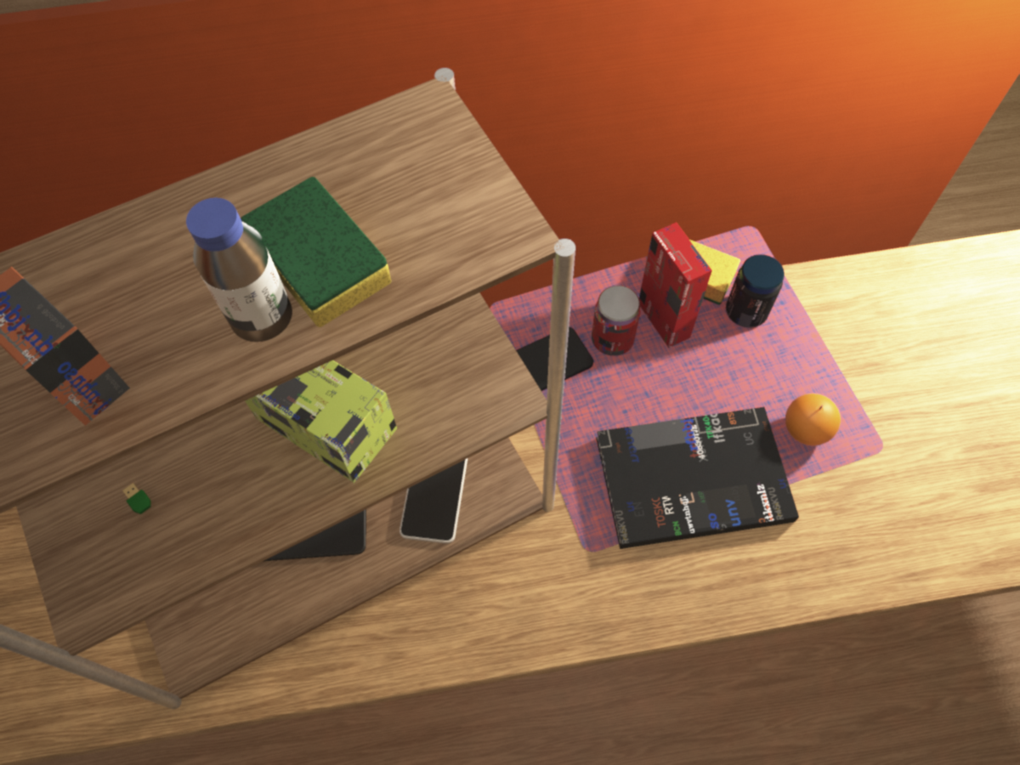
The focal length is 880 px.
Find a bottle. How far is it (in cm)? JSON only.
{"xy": [238, 271], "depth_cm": 54.4}
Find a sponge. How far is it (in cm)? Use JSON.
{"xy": [319, 251], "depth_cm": 61.2}
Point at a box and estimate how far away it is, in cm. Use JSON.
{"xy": [54, 350], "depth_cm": 52.4}
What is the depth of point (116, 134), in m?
1.30
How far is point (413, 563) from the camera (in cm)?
111.2
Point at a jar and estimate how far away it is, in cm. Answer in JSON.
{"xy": [615, 320], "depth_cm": 116.6}
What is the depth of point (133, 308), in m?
0.63
